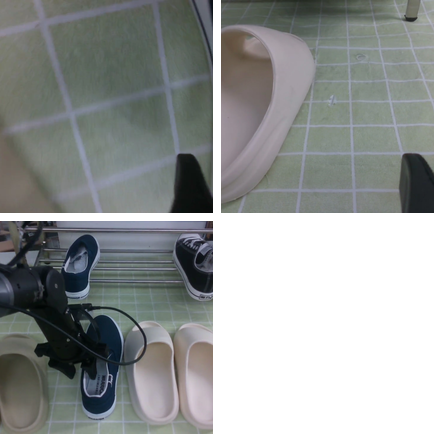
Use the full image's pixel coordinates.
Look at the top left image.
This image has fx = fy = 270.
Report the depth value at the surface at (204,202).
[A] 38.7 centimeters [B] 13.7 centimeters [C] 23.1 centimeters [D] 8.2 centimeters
[D] 8.2 centimeters
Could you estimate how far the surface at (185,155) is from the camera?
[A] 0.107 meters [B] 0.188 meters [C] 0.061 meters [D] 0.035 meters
[A] 0.107 meters
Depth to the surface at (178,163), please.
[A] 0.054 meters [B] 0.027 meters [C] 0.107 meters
[C] 0.107 meters
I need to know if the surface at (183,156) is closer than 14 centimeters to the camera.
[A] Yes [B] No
[A] Yes
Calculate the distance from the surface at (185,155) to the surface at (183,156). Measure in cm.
0.1 centimeters.
